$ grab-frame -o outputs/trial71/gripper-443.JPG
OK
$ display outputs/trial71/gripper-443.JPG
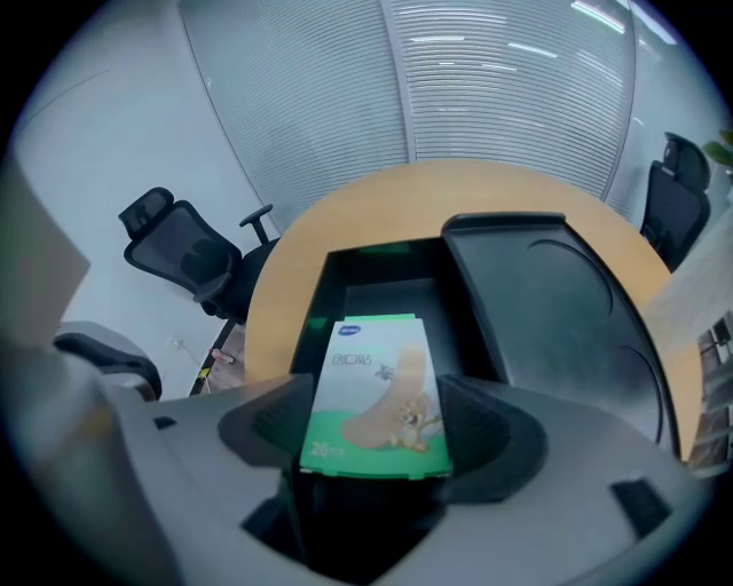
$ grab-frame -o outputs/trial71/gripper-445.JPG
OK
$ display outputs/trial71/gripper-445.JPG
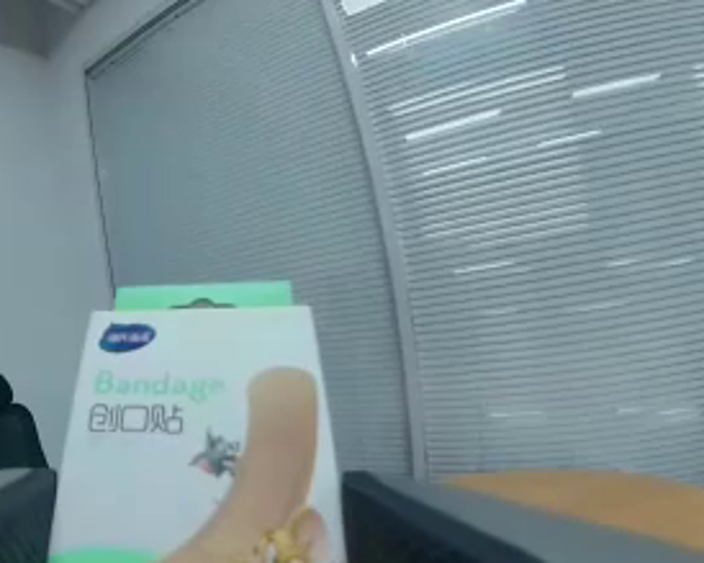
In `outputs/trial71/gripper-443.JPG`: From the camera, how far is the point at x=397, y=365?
Looks like 3.6 inches.
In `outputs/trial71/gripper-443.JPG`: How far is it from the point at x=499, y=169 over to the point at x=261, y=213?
46.1 inches or so.
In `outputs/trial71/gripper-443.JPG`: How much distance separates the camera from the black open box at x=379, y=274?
The black open box at x=379, y=274 sits about 7.1 inches away.
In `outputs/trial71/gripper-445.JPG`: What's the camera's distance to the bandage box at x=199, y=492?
It's roughly 3.0 inches from the lens.
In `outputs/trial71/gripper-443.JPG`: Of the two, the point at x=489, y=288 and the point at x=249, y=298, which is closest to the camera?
Going with the point at x=489, y=288.
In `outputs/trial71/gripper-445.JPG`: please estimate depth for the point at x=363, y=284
Maybe 43.3 inches.
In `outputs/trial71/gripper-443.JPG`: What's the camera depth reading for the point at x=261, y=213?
The depth is 34.6 inches.
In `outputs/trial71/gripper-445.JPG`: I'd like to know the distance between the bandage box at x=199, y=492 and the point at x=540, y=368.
My estimate is 41.8 inches.
